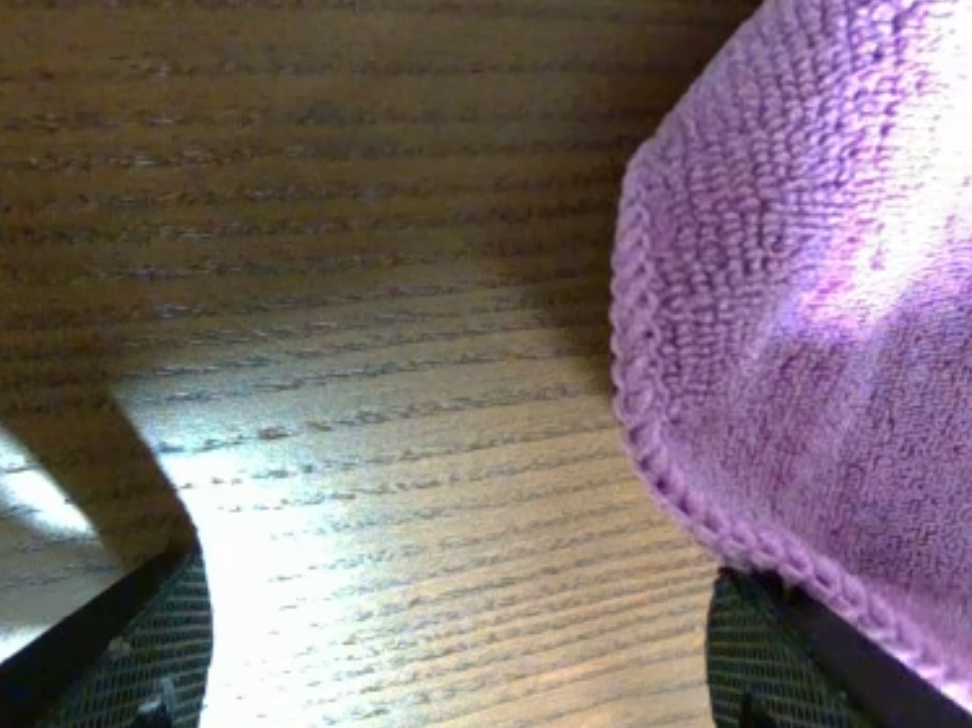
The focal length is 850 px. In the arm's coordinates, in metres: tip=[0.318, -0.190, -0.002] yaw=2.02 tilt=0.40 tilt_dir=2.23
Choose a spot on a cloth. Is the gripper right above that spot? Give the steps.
Cloth: at (962, 271)
Going straight down, the gripper lands at: (406, 536)
Offset right in the picture ≈ 0.074 m
Offset up in the picture ≈ 0.030 m
Picture right, in the arm's axes = (cos(yaw), sin(yaw)) = (cos(2.02), sin(2.02)) = (-0.434, 0.901)
Picture up, in the arm's axes = (-sin(yaw), cos(yaw)) = (-0.901, -0.434)
Move = offset right × picture right + offset up × picture up = 0.074 × (-0.434, 0.901) + 0.030 × (-0.901, -0.434) = (-0.059, 0.054) m
Target = tip + move = (0.318, -0.190) + (-0.059, 0.054) = (0.259, -0.136) m
Length of the move = √((-0.059)² + 0.054²) = 0.080 m
Lined up (within 0.02 m)? 0.080 ≥ 0.02, so no
